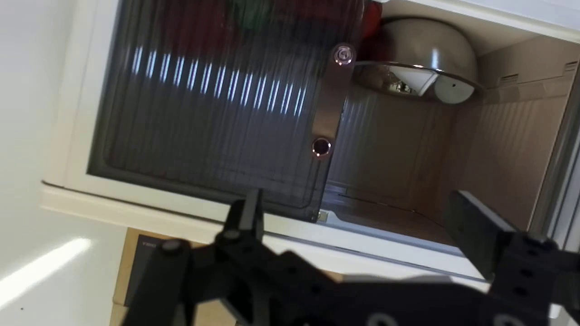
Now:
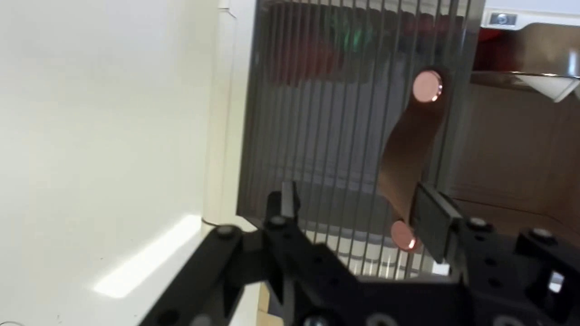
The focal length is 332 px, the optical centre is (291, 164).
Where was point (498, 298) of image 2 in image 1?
on the gripper
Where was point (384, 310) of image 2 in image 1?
on the gripper
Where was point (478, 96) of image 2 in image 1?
[363, 98]
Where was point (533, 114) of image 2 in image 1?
[407, 119]
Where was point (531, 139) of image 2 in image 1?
[405, 142]
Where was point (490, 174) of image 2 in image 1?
[371, 172]
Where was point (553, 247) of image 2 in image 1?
on the gripper
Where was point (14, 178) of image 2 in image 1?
out of view
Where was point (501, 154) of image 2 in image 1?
[381, 154]
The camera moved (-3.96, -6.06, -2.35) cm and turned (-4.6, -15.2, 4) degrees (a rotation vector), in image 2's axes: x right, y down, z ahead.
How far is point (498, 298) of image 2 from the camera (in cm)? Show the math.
Match in image 1: it moves with the camera, so can't triangulate
Depth by eye ≈ 8.1 cm
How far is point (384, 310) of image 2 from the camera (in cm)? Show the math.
Match in image 1: it moves with the camera, so can't triangulate
Depth by eye ≈ 7.7 cm
